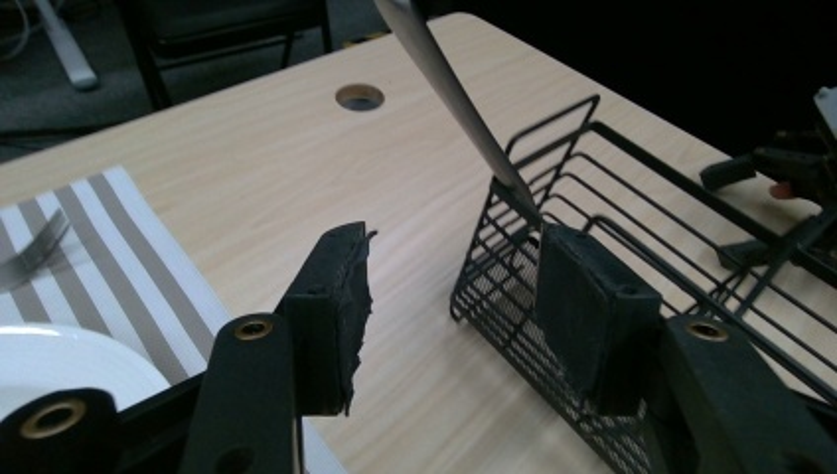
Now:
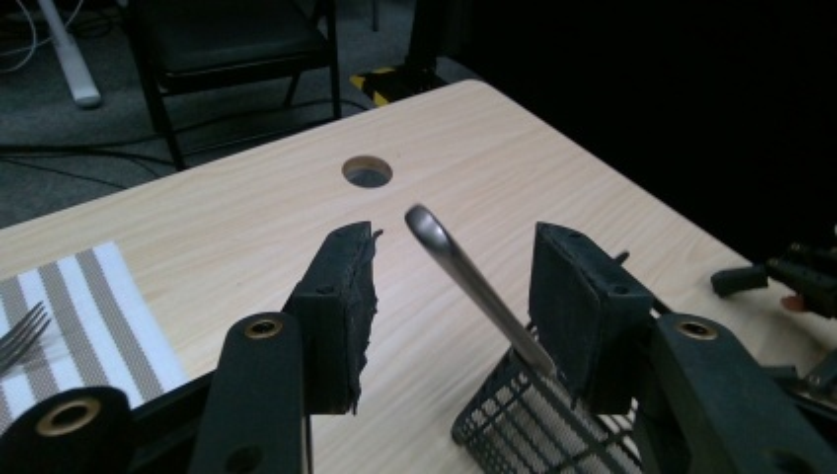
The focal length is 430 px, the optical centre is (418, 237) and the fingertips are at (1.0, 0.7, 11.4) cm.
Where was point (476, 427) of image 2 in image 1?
[479, 294]
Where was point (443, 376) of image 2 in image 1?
[441, 265]
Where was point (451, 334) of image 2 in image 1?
[447, 231]
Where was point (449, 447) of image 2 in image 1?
[448, 324]
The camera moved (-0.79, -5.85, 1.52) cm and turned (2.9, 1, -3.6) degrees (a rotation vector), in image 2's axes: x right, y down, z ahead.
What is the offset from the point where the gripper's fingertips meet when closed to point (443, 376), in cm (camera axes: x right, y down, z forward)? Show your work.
Same point in image 1: (441, 265)
Lens distortion: small
With the camera's turn undone = (441, 265) rotated by (-2.9, -1, 3.6) degrees = (431, 288)
Disparity in y = 288 - 376 = -88 px
Pixels from centre = 288 - 237 = 51 px
Depth = (focal length · move down - pixels from centre · move ahead) / disparity = (430 · (-5.85) - 51 · 1.52) / (-88) = (-2515.5 - 77.52) / (-88) = -2593.02 / (-88) = 29.5 cm
Right of the camera = (x - centre x) · depth / focal length = (443 - 418) · 29.5 / 430 = 1.7 cm
Down from the camera = (y - centre y) · depth / focal length = (376 - 237) · 29.5 / 430 = 9.5 cm
Offset = (right, down, depth) - fingertips = (1.7, 9.5, 29.5) - (1.0, 0.7, 11.4) = (0.7, 8.8, 18.1) cm
Between the fingers? no
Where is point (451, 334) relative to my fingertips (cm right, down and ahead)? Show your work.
Same point in image 1: (447, 231)
Lens distortion: small
With the camera's turn undone = (447, 231) rotated by (-2.9, -1, 3.6) degrees = (439, 254)
Disparity in y = 254 - 334 = -80 px
Pixels from centre = 254 - 237 = 17 px
Depth = (focal length · move down - pixels from centre · move ahead) / disparity = (430 · (-5.85) - 17 · 1.52) / (-80) = (-2515.5 - 25.84) / (-80) = -2541.34 / (-80) = 31.8 cm
Right of the camera = (x - centre x) · depth / focal length = (451 - 418) · 31.8 / 430 = 2.4 cm
Down from the camera = (y - centre y) · depth / focal length = (334 - 237) · 31.8 / 430 = 7.2 cm
Offset = (right, down, depth) - fingertips = (2.4, 7.2, 31.8) - (1.0, 0.7, 11.4) = (1.4, 6.5, 20.4) cm
Between the fingers? no
